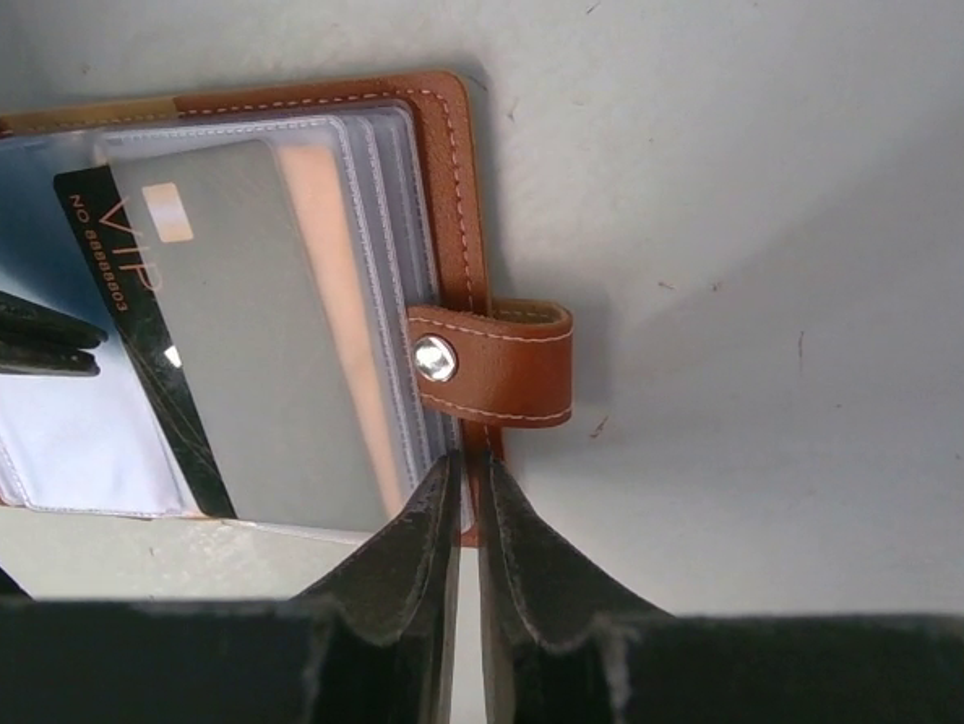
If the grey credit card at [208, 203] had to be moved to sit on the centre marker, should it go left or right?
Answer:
right
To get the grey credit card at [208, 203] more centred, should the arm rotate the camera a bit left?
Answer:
yes
